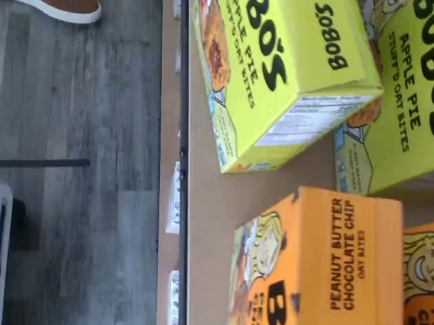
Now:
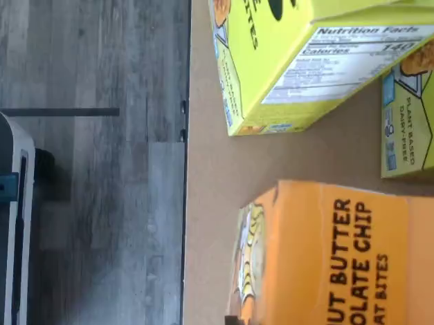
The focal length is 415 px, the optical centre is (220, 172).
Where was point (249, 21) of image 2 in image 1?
[247, 90]
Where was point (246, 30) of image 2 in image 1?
[243, 95]
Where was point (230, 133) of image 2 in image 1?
[222, 171]
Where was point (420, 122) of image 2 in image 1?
[364, 161]
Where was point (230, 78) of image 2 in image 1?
[225, 128]
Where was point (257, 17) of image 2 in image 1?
[254, 88]
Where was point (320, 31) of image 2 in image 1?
[302, 99]
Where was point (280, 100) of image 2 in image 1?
[268, 143]
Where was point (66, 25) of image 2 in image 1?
[39, 83]
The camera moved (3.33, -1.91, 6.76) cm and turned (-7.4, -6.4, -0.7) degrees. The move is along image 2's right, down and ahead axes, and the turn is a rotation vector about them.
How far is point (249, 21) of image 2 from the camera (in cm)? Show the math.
Match in image 1: (247, 90)
Lens distortion: small
Without the rotation = (247, 90) rotated by (7.4, 6.4, 0.7) degrees = (297, 32)
Disparity in x = 297 - 249 = 48 px
Pixels from centre = 297 - 220 = 77 px
Depth = (focal length × move right - pixels from centre × move ahead) / disparity = (415 × 3.33 - 77 × 6.76) / 48 = (1381.95 - 520.52) / 48 = 861.43 / 48 = 17.9 cm
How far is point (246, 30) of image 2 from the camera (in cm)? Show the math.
Match in image 1: (243, 95)
Lens distortion: small
Without the rotation = (243, 95) rotated by (7.4, 6.4, 0.7) degrees = (293, 37)
Disparity in x = 293 - 246 = 47 px
Pixels from centre = 293 - 220 = 73 px
Depth = (focal length × move right - pixels from centre × move ahead) / disparity = (415 × 3.33 - 73 × 6.76) / 47 = (1381.95 - 493.48) / 47 = 888.47 / 47 = 18.9 cm
